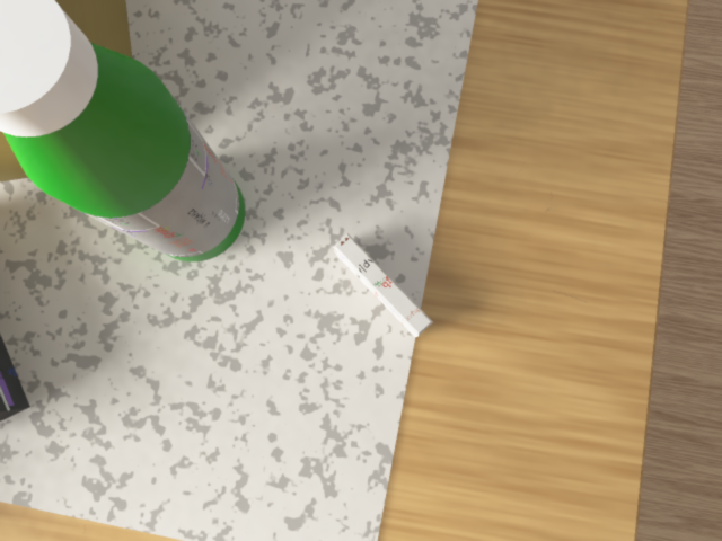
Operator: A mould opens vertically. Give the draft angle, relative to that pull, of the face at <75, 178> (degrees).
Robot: 19 deg
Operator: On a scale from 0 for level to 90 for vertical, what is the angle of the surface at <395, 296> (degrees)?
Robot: 0 deg
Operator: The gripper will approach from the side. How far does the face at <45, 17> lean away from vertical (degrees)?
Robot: 90 deg
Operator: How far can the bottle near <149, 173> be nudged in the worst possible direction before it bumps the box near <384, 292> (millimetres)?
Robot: 44 mm
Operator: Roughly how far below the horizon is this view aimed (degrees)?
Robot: 82 deg
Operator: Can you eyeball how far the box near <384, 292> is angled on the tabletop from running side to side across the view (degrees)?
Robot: 47 deg
